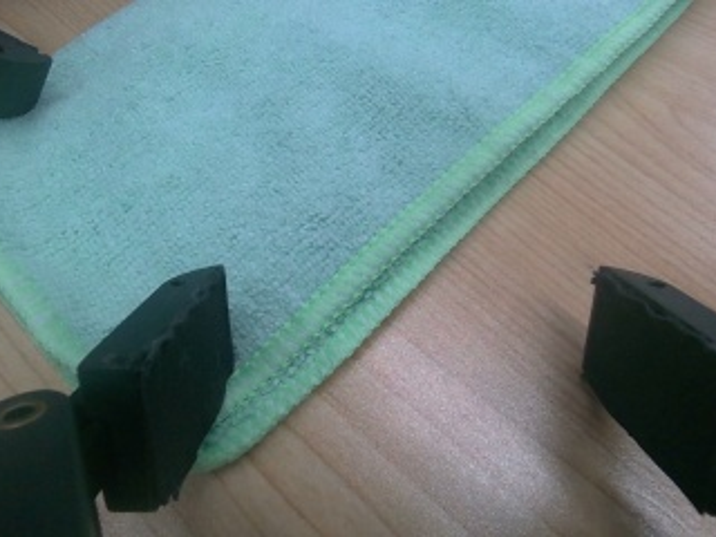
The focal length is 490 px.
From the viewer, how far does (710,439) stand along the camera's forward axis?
62mm

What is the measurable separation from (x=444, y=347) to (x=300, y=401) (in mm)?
32

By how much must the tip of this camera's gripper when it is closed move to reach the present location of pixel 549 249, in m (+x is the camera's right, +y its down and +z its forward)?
(0.035, -0.013, 0.003)

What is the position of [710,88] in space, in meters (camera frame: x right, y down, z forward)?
(0.103, -0.052, 0.139)

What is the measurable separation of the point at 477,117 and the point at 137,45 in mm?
103

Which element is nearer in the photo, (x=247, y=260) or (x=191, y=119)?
(x=247, y=260)

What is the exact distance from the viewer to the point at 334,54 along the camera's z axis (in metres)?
0.135

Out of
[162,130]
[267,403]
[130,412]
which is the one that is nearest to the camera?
[130,412]

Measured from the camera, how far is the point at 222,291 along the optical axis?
86 mm

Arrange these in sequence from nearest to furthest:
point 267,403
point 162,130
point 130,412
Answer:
point 130,412, point 267,403, point 162,130

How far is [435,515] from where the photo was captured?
89mm

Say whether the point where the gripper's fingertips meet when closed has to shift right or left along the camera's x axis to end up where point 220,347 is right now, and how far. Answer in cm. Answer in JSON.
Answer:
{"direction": "left", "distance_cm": 3.4}

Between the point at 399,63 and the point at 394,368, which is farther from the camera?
the point at 399,63

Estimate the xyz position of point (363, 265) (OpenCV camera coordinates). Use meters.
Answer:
(0.001, -0.001, 0.108)

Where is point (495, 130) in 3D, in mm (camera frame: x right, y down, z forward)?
(36, -36, 125)

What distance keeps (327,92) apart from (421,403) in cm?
8.1

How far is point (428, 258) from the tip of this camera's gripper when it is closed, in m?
0.012

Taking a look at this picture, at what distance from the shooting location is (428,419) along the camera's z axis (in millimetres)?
97

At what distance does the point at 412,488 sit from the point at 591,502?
0.033 m

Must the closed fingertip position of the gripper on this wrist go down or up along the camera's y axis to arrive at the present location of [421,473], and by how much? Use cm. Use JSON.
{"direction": "down", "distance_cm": 3.1}

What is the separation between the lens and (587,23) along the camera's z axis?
14.4 centimetres

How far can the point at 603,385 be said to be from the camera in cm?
8.6

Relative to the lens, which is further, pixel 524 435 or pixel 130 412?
pixel 524 435

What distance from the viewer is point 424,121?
128 mm

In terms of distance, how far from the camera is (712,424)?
0.062 metres

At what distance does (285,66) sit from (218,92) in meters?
0.020

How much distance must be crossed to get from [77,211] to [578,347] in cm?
11.3
